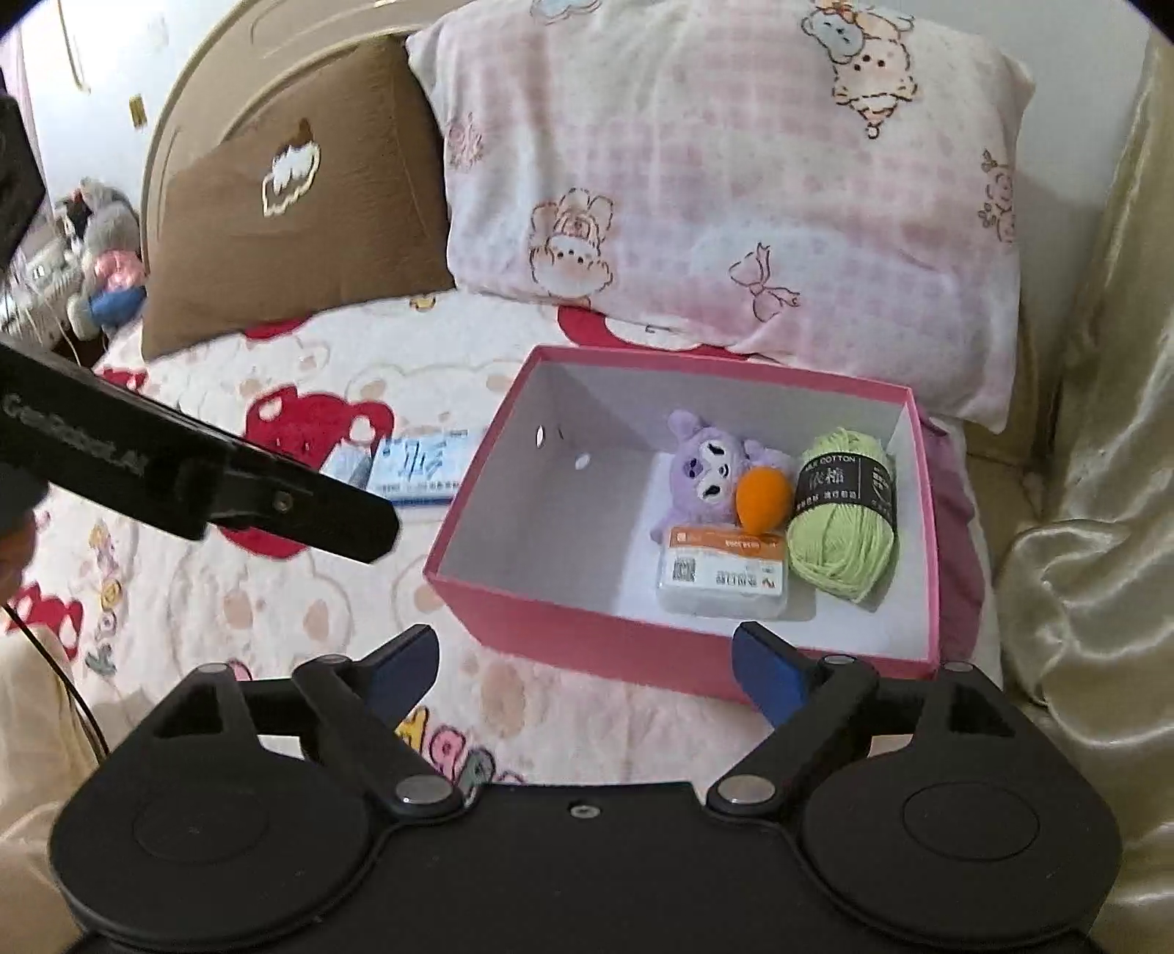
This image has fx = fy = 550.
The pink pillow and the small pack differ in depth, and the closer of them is the small pack.
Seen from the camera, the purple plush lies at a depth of 16 inches.
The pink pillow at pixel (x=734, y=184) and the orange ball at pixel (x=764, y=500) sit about 12 inches from each other.
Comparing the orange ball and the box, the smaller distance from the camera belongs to the box.
